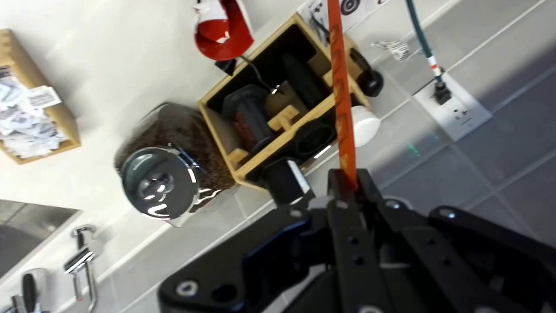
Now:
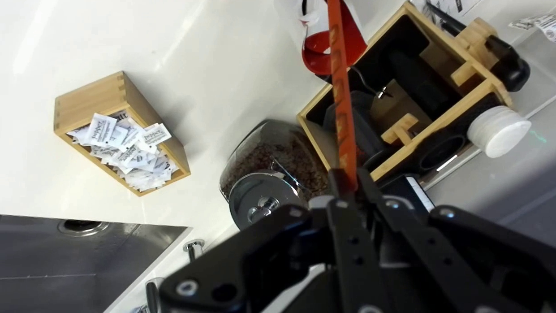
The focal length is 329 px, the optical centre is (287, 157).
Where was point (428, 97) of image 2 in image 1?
[308, 94]
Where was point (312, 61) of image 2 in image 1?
[204, 46]
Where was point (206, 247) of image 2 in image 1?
[100, 234]
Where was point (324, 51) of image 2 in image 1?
[217, 40]
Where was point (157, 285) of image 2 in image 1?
[36, 277]
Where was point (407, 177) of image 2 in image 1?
[288, 160]
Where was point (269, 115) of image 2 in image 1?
[170, 98]
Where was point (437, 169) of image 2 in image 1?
[315, 156]
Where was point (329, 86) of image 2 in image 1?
[229, 77]
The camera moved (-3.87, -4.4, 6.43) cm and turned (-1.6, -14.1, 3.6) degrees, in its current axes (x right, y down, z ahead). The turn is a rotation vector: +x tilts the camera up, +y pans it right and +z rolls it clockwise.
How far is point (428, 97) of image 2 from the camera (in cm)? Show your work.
Same point in image 1: (308, 94)
Lens distortion: small
Corrected for the turn = (308, 94) rotated by (1.6, 14.1, -3.6) degrees = (388, 77)
Shift in x = 388 - 428 = -40 px
Pixels from centre = 388 - 287 = 101 px
Depth = (focal length × move right - pixels from centre × move ahead) / shift = (329 × (-3.87) - 101 × 6.43) / (-40) = (-1273.23 - 649.43) / (-40) = -1922.66 / (-40) = 48.1 cm
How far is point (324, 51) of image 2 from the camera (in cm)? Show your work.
Same point in image 1: (217, 40)
Lens distortion: small
Corrected for the turn = (217, 40) rotated by (1.6, 14.1, -3.6) degrees = (291, 35)
Shift in x = 291 - 324 = -33 px
Pixels from centre = 291 - 287 = 4 px
Depth = (focal length × move right - pixels from centre × move ahead) / shift = (329 × (-3.87) - 4 × 6.43) / (-33) = (-1273.23 - 25.72) / (-33) = -1298.95 / (-33) = 39.4 cm
